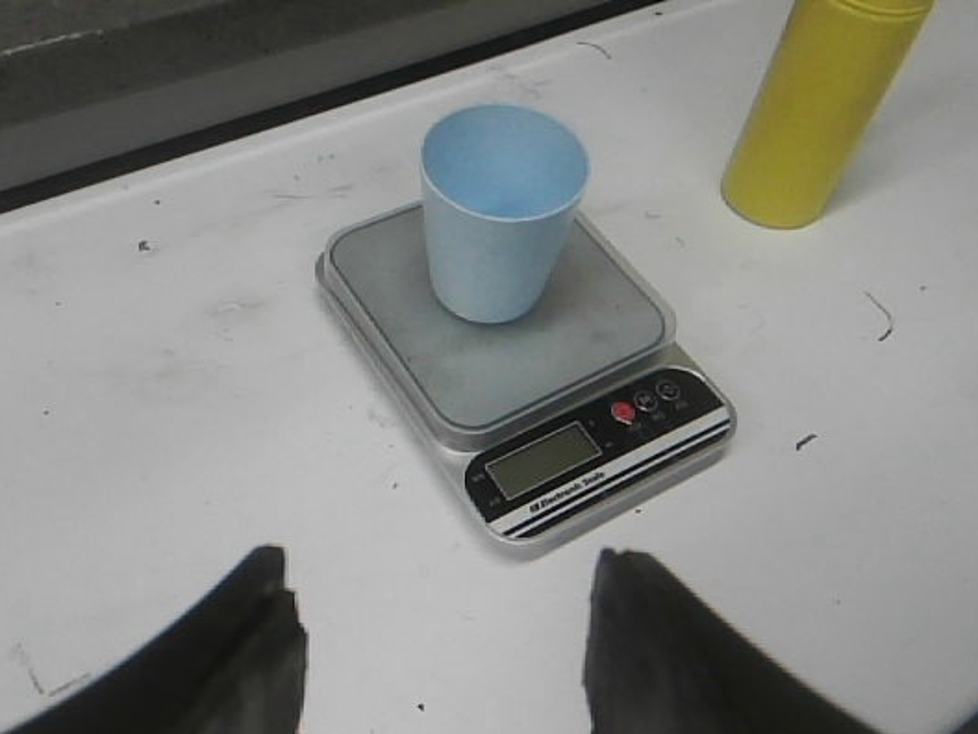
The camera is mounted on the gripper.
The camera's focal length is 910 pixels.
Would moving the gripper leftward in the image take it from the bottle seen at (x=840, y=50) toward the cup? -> yes
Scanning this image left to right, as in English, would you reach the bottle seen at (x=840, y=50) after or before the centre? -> after
